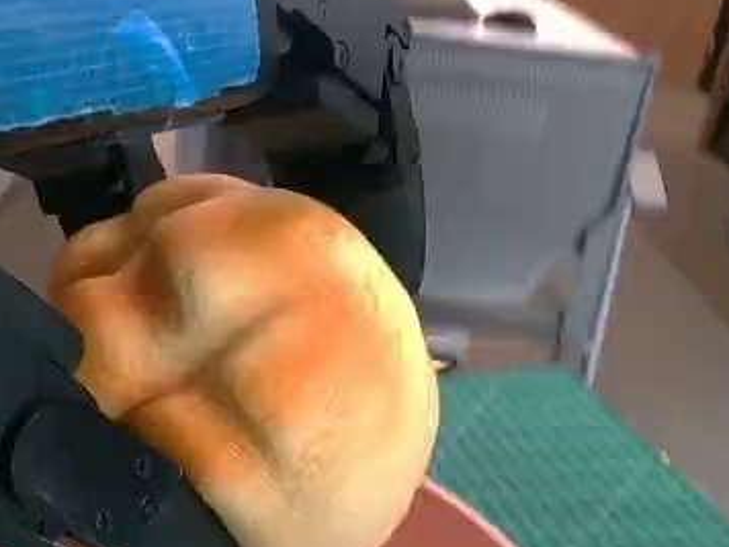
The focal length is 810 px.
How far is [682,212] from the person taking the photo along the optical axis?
278.5 cm

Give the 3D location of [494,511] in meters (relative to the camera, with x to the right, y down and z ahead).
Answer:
(0.062, 0.116, 0.411)

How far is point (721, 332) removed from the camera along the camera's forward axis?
6.851ft

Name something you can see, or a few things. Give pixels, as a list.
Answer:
- roll [250, 363]

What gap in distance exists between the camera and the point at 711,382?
6.146ft

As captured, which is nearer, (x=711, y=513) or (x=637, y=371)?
(x=711, y=513)

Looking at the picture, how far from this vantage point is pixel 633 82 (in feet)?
3.130

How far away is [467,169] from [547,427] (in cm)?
57.9

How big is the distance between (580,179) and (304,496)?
976mm

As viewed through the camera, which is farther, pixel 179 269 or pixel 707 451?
pixel 707 451

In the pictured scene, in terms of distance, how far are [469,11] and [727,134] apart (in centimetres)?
235.4

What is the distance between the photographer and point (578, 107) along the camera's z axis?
97.5cm

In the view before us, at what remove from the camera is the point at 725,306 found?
2220 millimetres

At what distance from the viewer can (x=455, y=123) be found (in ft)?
3.231

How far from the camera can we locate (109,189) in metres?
0.147

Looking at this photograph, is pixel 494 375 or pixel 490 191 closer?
pixel 494 375

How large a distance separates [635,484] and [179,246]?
1.288 feet

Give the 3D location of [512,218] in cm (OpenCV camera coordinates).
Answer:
(18.7, -7.2, 105.9)
